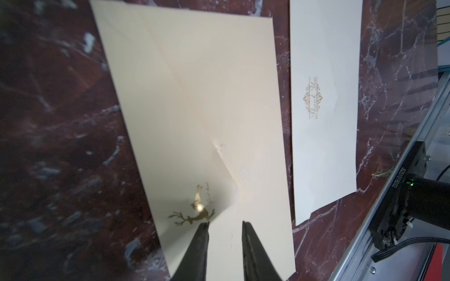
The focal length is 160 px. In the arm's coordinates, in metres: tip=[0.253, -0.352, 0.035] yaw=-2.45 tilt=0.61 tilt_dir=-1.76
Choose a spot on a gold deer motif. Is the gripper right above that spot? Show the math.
Gold deer motif: pixel (197, 206)
Spot straight below the gripper: (212, 214)
Error right in the picture ≈ -0.011 m
Error up in the picture ≈ 0.008 m
Picture right, in the arm's axes = (cos(yaw), sin(yaw)) = (cos(-2.45), sin(-2.45)) = (-0.770, -0.638)
Picture up, in the arm's axes = (-sin(yaw), cos(yaw)) = (0.638, -0.770)
Move = error right × picture right + error up × picture up = -0.011 × (-0.770, -0.638) + 0.008 × (0.638, -0.770) = (0.014, 0.001) m
New position = tip + move = (0.253, -0.352) + (0.014, 0.001) = (0.267, -0.351) m
Length of the move = √(0.014² + 0.001²) = 0.014 m
Lined up (within 0.02 m)? 0.014 < 0.02, so yes
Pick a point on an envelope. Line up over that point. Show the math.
Envelope: pixel (193, 63)
Spot straight below the gripper: (212, 214)
Error right in the picture ≈ -0.012 m
Error up in the picture ≈ 0.093 m
Picture right, in the arm's axes = (cos(yaw), sin(yaw)) = (cos(-2.45), sin(-2.45)) = (-0.770, -0.638)
Picture up, in the arm's axes = (-sin(yaw), cos(yaw)) = (0.638, -0.770)
Move = error right × picture right + error up × picture up = -0.012 × (-0.770, -0.638) + 0.093 × (0.638, -0.770) = (0.069, -0.064) m
New position = tip + move = (0.253, -0.352) + (0.069, -0.064) = (0.322, -0.416) m
Length of the move = √(0.069² + (-0.064)²) = 0.094 m
Already lined up (within 0.02 m)? 0.094 ≥ 0.02, so no
